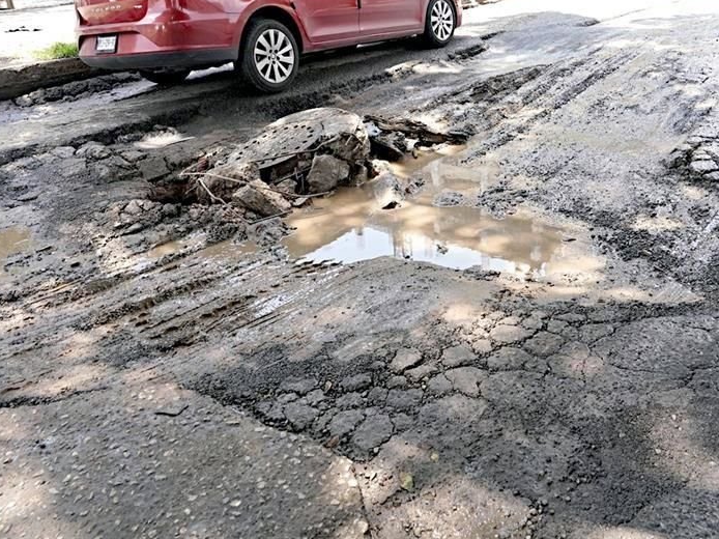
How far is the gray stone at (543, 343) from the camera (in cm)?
296.1
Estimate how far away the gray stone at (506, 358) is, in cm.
285.5
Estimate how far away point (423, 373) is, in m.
2.795
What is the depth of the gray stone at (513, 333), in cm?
304.1
